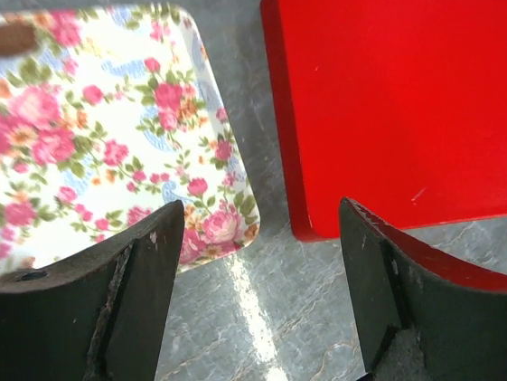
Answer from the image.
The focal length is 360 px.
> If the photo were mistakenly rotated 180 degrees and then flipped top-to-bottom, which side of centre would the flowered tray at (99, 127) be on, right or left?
right
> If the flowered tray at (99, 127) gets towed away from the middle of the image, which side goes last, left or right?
right
